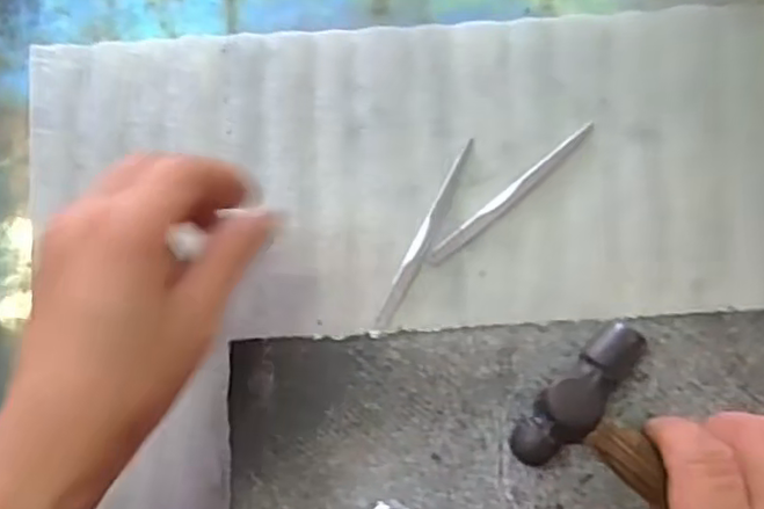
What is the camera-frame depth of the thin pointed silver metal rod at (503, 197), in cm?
35.5
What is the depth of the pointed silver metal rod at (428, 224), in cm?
35.7
